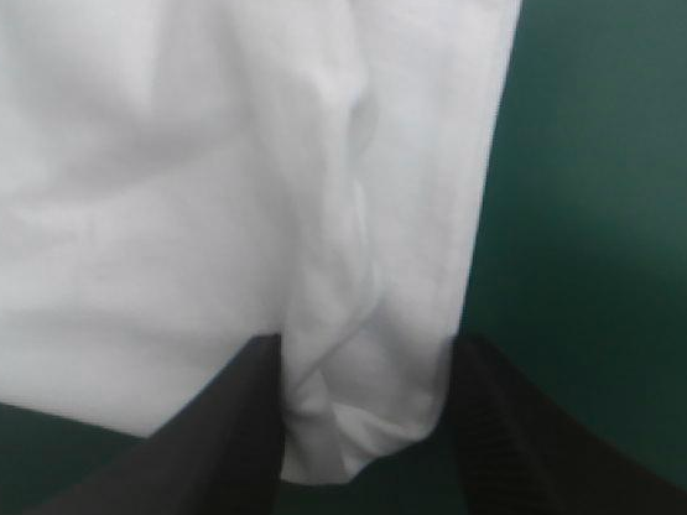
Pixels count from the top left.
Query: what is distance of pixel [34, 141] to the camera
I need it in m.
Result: approximately 0.126m
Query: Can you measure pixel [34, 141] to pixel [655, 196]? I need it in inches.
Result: approximately 4.8in
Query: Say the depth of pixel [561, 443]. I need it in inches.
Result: approximately 3.2in
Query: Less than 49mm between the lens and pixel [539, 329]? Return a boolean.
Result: false
